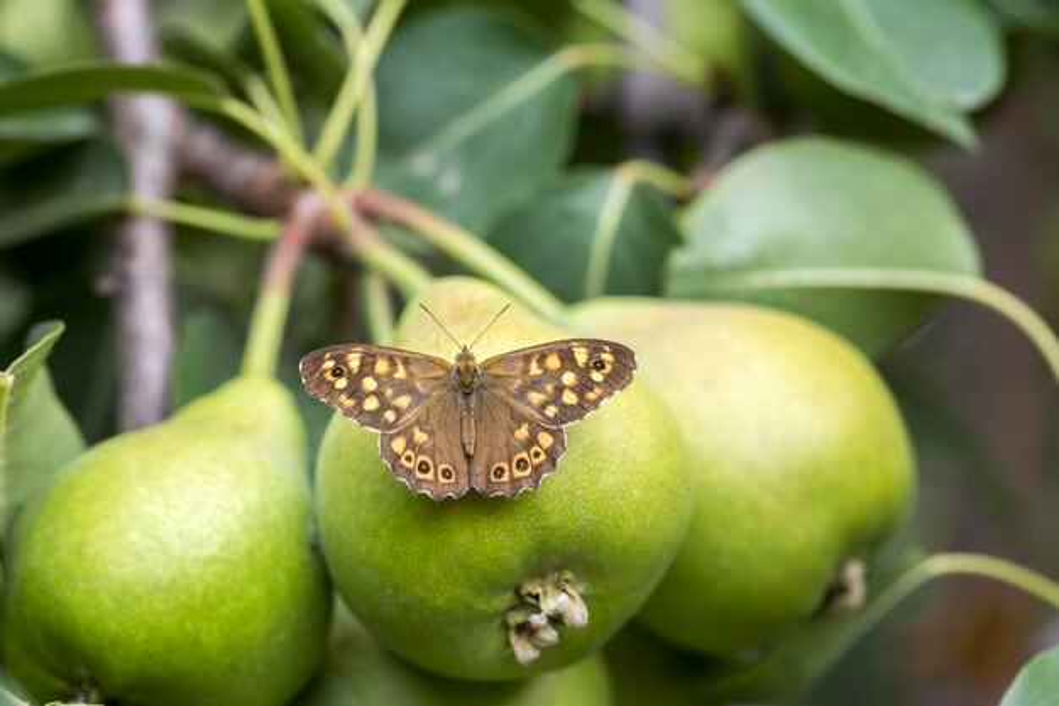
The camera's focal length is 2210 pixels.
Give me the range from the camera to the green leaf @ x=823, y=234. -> Roughly 0.399 metres from the viewpoint.
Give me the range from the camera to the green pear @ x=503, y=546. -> Roughly 0.292 metres from the viewpoint.
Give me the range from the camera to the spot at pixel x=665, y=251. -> Roughly 0.388 metres from the viewpoint.
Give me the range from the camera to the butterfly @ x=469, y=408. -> Roughly 0.291 metres from the viewpoint.
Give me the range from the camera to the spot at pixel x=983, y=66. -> Roughly 0.416 metres from the viewpoint.
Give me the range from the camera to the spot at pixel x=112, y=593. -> Roughly 0.301 metres from the viewpoint.
